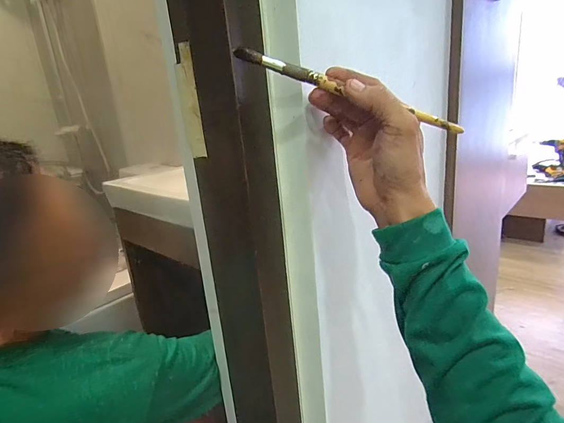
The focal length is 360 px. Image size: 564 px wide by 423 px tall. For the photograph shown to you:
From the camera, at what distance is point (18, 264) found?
34.5 cm

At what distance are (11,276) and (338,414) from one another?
41.6 cm

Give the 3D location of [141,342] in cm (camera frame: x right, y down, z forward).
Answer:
(-18.8, 17.4, 47.6)

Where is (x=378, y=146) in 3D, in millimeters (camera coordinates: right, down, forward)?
(82, -56, 303)

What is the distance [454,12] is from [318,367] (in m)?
0.60

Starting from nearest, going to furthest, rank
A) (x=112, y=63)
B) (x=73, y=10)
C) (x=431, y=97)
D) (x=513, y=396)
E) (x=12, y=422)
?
(x=513, y=396)
(x=12, y=422)
(x=431, y=97)
(x=112, y=63)
(x=73, y=10)

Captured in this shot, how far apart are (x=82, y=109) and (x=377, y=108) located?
2.19 meters

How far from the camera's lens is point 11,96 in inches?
90.42

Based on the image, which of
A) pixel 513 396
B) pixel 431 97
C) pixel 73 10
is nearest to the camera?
pixel 513 396

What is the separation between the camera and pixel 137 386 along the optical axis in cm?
44.1

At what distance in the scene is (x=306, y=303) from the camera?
0.42 metres

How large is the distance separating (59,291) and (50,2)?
2.19m

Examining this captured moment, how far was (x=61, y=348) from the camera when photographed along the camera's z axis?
1.380 feet

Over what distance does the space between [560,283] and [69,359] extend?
7.208 ft

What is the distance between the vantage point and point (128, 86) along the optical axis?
181.0 cm

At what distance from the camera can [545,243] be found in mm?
2278

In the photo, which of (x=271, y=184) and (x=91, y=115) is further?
(x=91, y=115)

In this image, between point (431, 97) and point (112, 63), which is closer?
point (431, 97)

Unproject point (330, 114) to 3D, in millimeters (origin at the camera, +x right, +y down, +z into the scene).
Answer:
(50, -100, 366)

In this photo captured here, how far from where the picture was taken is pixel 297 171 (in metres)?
0.38

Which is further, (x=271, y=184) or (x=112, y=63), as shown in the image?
(x=112, y=63)

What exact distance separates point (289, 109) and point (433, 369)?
0.27 m

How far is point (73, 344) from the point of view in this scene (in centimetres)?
43.6
